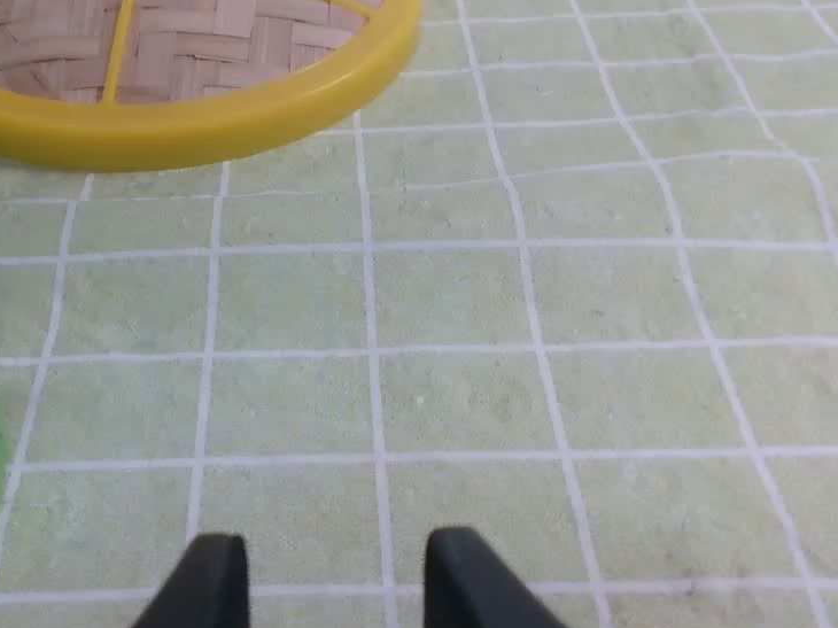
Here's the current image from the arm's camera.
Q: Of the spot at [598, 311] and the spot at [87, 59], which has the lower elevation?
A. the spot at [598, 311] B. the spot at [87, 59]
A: A. the spot at [598, 311]
